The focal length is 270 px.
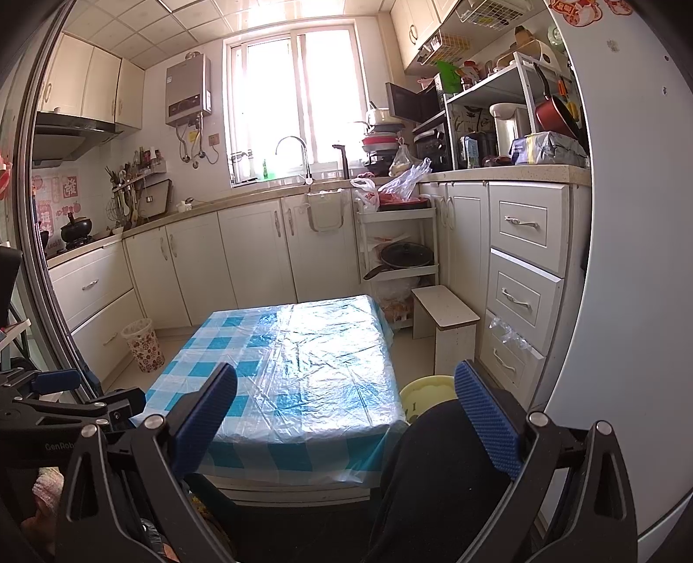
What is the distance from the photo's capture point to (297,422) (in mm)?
346

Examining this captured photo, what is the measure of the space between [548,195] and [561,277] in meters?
0.19

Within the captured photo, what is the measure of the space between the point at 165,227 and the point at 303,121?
1.21 meters

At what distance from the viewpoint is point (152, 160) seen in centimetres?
149.1

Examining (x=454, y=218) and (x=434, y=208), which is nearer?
(x=454, y=218)

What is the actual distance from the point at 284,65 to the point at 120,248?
5.835ft

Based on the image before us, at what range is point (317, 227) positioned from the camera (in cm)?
128.3

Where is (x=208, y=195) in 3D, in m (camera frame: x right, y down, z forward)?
(-1.028, -0.652, 1.736)

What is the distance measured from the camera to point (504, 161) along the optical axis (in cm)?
74.4

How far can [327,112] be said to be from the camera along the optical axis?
5.595 feet

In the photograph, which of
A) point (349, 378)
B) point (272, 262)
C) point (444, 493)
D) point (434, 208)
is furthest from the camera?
point (272, 262)

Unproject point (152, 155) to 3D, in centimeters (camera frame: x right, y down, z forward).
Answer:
(-147.6, -97.5, 147.7)

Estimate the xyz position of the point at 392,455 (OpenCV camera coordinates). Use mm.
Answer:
(50, 186, 241)

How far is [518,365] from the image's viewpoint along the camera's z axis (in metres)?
0.66

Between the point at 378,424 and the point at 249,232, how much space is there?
1266 mm

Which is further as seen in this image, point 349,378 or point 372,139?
point 372,139

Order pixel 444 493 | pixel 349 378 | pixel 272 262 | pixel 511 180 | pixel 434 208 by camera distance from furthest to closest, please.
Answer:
pixel 272 262, pixel 434 208, pixel 511 180, pixel 349 378, pixel 444 493

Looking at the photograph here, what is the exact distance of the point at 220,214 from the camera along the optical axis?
4.308ft

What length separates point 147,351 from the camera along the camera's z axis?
1.12m

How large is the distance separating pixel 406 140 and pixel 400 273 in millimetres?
1046

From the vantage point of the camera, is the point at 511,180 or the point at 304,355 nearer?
the point at 304,355

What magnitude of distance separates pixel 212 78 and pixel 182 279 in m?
1.58

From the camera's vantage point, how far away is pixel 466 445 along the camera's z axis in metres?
0.18
